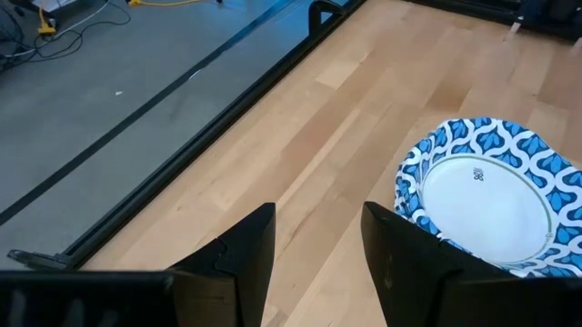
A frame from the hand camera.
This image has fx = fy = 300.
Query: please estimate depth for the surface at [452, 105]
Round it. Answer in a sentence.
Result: The distance between the lens and the surface at [452, 105] is 18 inches.
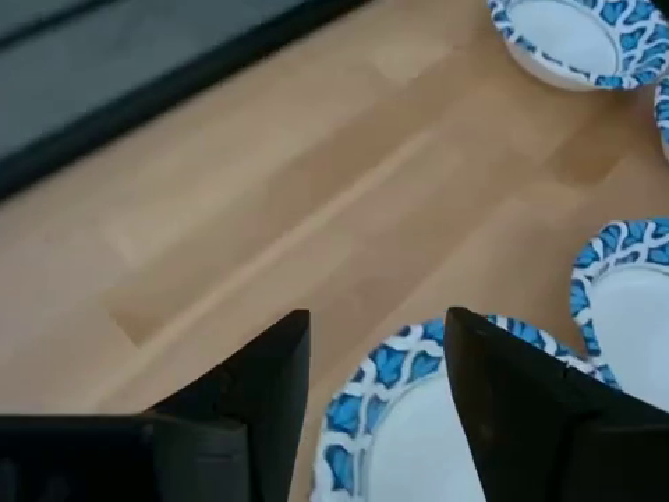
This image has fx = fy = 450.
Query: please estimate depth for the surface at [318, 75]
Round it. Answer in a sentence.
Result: The distance between the lens and the surface at [318, 75] is 16 inches.
